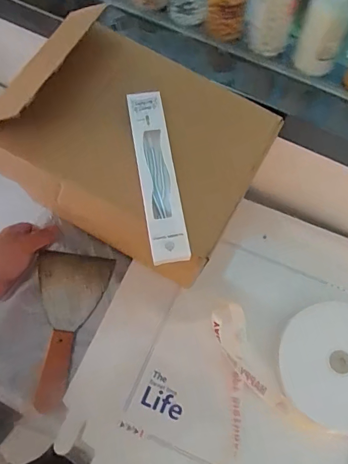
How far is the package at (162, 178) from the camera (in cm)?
33.8
